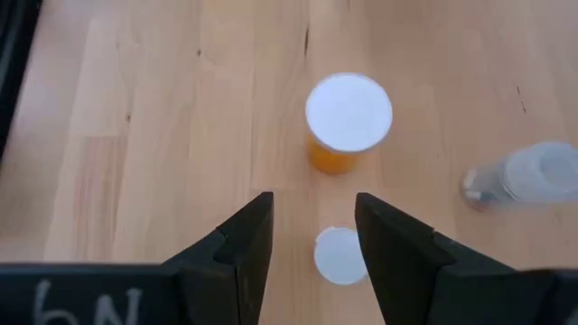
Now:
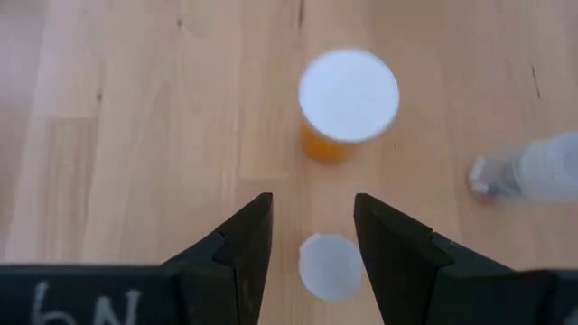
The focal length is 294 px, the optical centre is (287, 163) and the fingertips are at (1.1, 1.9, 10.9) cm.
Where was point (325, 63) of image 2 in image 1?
[328, 85]
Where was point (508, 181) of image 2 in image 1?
[498, 188]
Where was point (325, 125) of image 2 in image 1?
[329, 137]
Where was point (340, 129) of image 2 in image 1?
[342, 141]
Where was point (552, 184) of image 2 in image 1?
[533, 188]
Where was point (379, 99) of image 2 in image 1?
[375, 115]
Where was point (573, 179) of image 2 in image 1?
[550, 182]
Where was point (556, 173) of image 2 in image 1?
[536, 178]
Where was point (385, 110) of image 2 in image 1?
[379, 125]
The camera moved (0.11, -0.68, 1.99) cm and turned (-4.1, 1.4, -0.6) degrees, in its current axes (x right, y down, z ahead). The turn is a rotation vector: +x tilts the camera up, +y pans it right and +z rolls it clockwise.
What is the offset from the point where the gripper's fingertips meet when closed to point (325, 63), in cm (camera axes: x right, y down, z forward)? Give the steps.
Same point in image 1: (328, 85)
Lens distortion: small
Corrected for the turn = (328, 85) rotated by (4.1, -1.4, 0.6) degrees = (322, 63)
Disparity in x = 322 − 325 = -3 px, too small to triangulate
Depth by eye ≈ 13.2 cm
Right of the camera = (x − centre x) × depth / focal length = (325 − 287) × 13.2 / 294 = 1.7 cm
Down from the camera = (y − centre y) × depth / focal length = (63 − 163) × 13.2 / 294 = -4.5 cm
From the fingertips = (right, down, depth) − fingertips = (1.7, -4.5, 13.2) − (1.1, 1.9, 10.9) = (0.6, -6.4, 2.3) cm
Between the fingers? no
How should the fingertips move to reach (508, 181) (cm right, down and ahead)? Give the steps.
Same point in image 1: (498, 188)
Lens distortion: small
Corrected for the turn = (498, 188) rotated by (4.1, -1.4, 0.6) degrees = (486, 169)
Disparity in x = 486 − 508 = -22 px
Pixels from centre = 486 − 287 = 199 px
Depth = (focal length × move right − pixels from centre × move ahead) / disparity = (294 × 0.11 − 199 × 1.99) / (-22) = (32.34 − 396.01) / (-22) = -363.67 / (-22) = 16.5 cm
Right of the camera ≈ 12.6 cm
Down from the camera ≈ 1.0 cm
From the fingertips = (right, down, depth) − fingertips = (12.6, 1.0, 16.5) − (1.1, 1.9, 10.9) = (11.5, -0.9, 5.6) cm
Between the fingers? no
